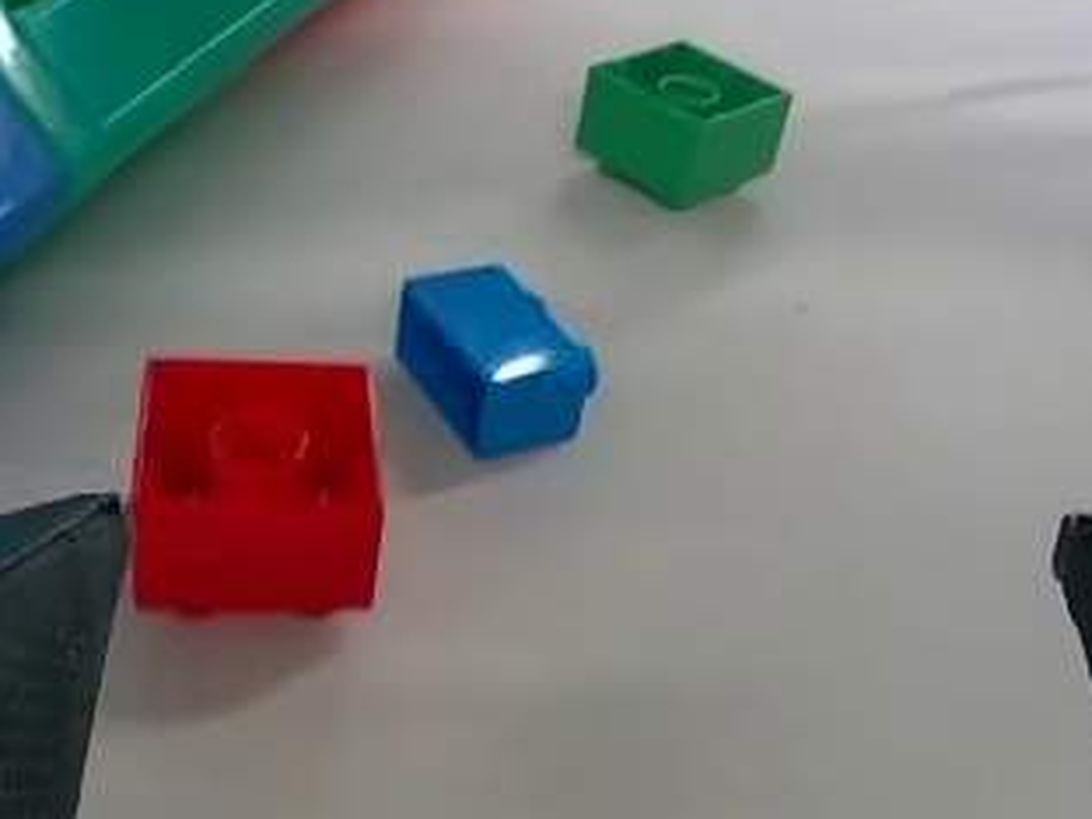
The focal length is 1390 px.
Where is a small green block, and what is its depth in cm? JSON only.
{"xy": [677, 124], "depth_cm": 28.1}
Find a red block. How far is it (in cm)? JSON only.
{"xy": [257, 495], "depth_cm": 17.2}
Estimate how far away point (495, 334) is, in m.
0.216
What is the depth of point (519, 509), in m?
0.209
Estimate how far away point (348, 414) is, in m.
0.184
